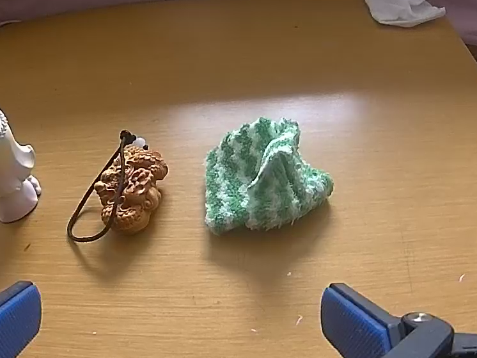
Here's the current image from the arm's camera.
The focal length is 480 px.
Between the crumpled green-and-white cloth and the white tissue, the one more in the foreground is the crumpled green-and-white cloth.
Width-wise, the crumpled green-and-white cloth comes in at 2.8 in.
